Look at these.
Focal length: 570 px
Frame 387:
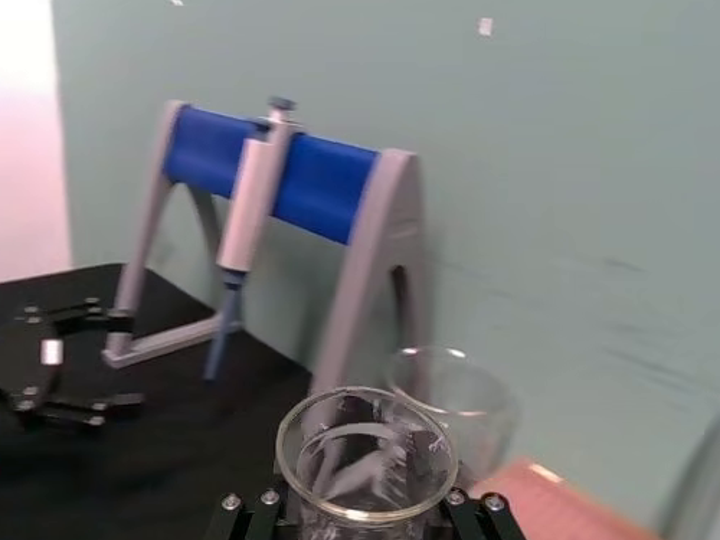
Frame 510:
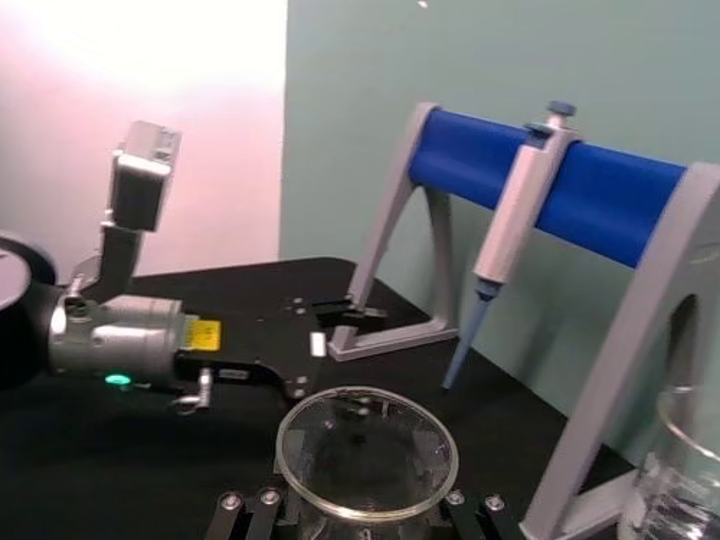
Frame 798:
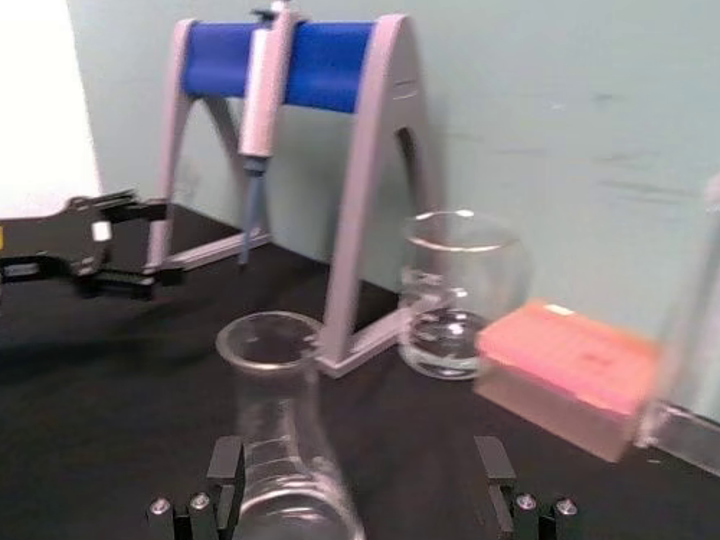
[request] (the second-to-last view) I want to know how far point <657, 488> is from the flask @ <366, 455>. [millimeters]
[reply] Estimated: 288 mm.
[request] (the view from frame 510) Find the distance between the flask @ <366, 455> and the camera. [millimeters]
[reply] Depth: 174 mm.
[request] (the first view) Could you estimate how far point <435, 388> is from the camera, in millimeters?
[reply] Its depth is about 459 mm.
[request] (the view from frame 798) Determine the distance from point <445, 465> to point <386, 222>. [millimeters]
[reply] They're about 285 mm apart.
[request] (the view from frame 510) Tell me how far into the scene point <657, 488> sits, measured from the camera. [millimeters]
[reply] About 373 mm.
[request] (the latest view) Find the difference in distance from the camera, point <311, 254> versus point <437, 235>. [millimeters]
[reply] I'd say 199 mm.
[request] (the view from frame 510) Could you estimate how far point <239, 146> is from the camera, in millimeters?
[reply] Roughly 1046 mm.
